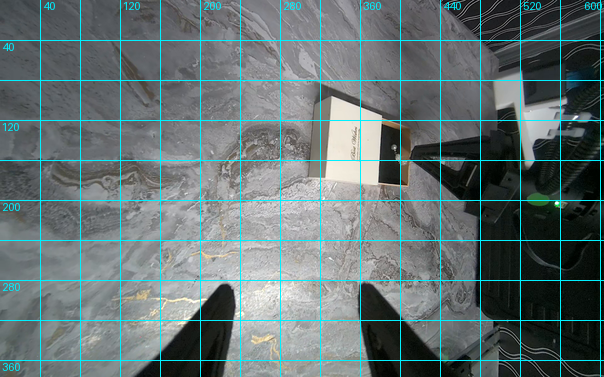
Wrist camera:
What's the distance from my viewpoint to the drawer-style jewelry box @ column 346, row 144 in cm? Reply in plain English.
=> Its depth is about 26.1 cm.
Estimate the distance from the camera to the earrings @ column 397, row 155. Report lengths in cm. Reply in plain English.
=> Approximately 33.3 cm.
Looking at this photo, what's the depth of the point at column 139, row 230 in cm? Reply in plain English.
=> It's 18.5 cm away.
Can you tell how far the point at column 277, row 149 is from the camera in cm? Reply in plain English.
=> Its depth is about 25.2 cm.
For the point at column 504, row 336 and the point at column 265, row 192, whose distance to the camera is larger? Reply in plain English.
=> My answer is the point at column 504, row 336.
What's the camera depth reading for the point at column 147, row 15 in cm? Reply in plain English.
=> Close to 18.8 cm.
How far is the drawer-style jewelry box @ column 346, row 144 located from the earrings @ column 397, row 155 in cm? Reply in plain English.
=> Close to 12.1 cm.
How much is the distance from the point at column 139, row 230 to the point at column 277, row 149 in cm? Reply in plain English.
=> I get 15.3 cm.
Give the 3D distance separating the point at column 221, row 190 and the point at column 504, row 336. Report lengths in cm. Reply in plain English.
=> My estimate is 86.0 cm.
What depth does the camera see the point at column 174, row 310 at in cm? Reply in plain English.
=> That's 19.9 cm.
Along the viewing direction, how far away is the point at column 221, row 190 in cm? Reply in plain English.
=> Estimated at 22.0 cm.
